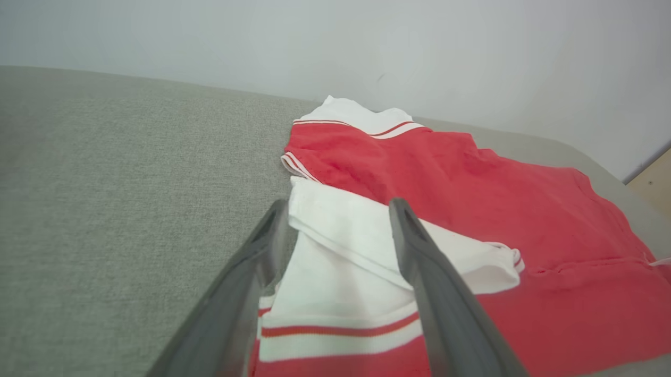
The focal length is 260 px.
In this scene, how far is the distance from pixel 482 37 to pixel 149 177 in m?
0.607

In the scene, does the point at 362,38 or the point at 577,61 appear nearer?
the point at 362,38

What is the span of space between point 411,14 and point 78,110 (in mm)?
493

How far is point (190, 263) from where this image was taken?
143mm

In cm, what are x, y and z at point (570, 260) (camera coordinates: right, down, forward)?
(21.4, 6.6, 22.3)

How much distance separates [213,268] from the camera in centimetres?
14.4

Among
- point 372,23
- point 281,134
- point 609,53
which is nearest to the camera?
point 281,134

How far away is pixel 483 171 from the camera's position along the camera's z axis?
0.948ft

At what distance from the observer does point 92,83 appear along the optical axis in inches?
10.49

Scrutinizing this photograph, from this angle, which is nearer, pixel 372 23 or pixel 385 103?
pixel 372 23

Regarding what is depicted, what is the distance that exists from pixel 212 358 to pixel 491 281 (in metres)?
0.164

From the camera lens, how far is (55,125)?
0.647 feet

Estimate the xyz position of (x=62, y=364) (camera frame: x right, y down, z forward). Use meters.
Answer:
(-0.116, 0.074, 0.097)

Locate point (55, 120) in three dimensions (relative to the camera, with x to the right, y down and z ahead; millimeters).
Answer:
(-229, -56, 201)

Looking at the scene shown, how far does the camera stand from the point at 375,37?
0.471 m

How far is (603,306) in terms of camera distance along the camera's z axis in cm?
19.6

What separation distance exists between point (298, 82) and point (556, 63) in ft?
1.926

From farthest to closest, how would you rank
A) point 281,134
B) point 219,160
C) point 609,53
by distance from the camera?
point 609,53 > point 281,134 > point 219,160

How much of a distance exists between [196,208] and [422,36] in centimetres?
50.4

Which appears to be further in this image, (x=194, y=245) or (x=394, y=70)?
(x=394, y=70)

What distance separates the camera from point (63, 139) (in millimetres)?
187

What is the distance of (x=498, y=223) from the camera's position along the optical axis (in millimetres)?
232

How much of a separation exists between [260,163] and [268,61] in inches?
12.65
